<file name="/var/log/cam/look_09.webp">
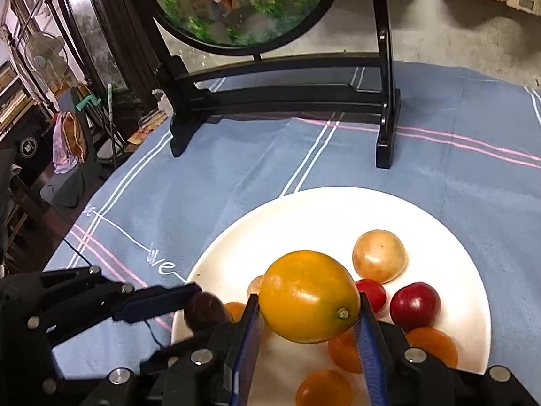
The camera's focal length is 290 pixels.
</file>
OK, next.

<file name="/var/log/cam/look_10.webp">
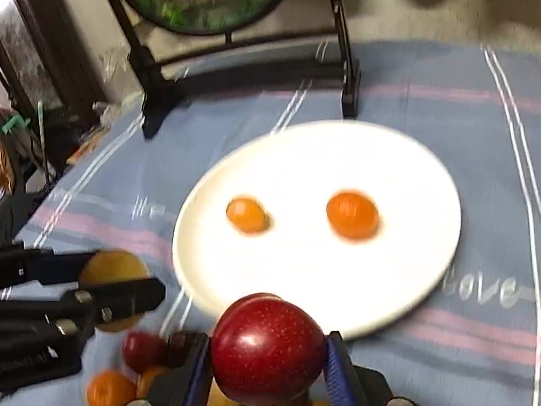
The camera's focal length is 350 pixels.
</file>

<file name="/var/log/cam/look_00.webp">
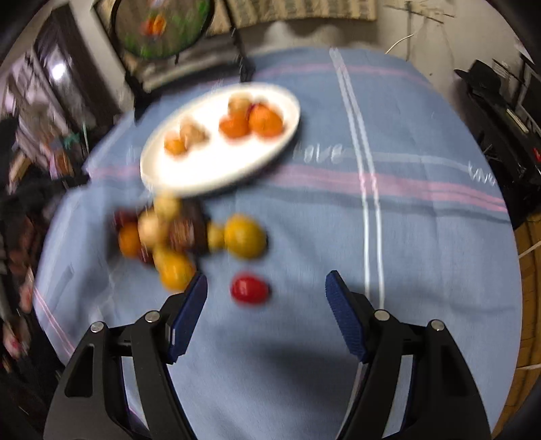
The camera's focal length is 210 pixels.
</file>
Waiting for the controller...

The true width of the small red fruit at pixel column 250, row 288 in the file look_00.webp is 3.4 cm.
